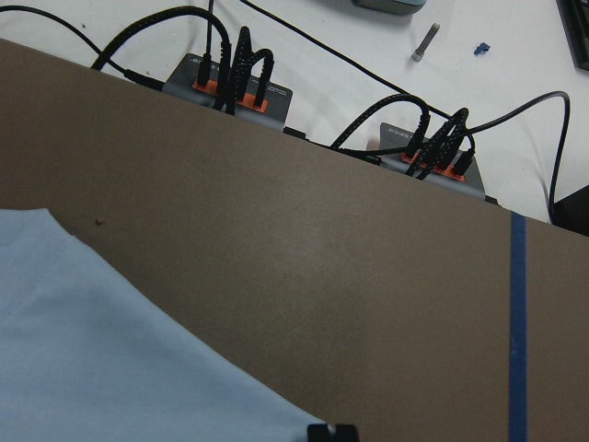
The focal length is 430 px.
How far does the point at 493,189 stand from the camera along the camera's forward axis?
0.402 m

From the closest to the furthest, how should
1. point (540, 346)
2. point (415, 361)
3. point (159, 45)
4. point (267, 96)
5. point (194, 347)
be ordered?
1. point (194, 347)
2. point (415, 361)
3. point (540, 346)
4. point (267, 96)
5. point (159, 45)

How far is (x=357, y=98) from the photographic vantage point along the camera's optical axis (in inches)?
15.87

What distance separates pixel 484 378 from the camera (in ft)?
0.683

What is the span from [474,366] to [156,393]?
0.149m

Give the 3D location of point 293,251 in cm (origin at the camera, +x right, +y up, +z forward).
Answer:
(-0.1, -1.6, 21.0)

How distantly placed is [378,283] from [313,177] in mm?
66

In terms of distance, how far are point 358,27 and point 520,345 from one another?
35.2 centimetres

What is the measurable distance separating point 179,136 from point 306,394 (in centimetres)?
13.9

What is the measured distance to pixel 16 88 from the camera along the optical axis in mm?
207

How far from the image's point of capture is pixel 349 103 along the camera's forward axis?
1.304ft

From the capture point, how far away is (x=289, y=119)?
372mm

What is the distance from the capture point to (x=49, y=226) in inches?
7.08

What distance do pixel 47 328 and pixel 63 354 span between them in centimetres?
1.2

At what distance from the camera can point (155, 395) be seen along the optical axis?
0.166 metres

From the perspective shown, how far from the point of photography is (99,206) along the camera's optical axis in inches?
7.65

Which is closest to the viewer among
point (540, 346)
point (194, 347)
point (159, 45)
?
point (194, 347)

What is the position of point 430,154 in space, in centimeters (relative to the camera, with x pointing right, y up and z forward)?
(9.5, 4.6, 30.0)

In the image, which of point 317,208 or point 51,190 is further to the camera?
point 317,208

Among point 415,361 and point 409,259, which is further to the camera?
point 409,259

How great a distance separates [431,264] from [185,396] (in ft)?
0.451

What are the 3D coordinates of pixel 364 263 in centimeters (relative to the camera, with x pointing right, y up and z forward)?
(3.5, -2.2, 21.7)

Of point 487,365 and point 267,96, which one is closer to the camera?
point 487,365
